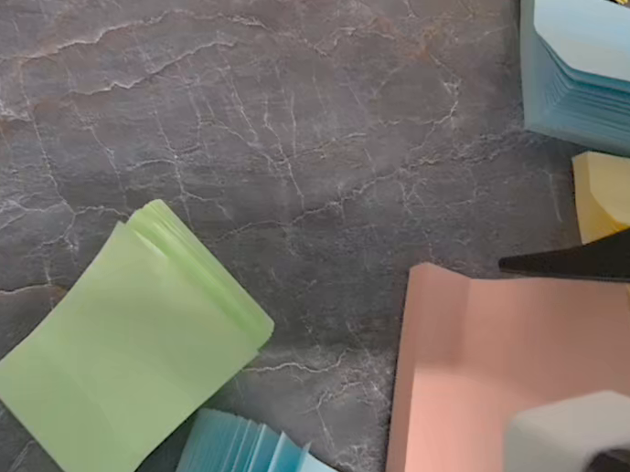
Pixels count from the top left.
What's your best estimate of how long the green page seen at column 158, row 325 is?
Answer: Around 74 mm, longest side.
